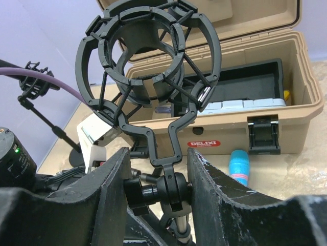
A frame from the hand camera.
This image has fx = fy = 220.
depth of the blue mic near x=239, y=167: 19 inches
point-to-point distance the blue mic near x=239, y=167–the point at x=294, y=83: 9 inches
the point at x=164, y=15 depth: 6 inches
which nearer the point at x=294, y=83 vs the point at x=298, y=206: the point at x=298, y=206
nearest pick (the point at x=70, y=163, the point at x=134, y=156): the point at x=134, y=156
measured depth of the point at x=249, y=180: 20 inches
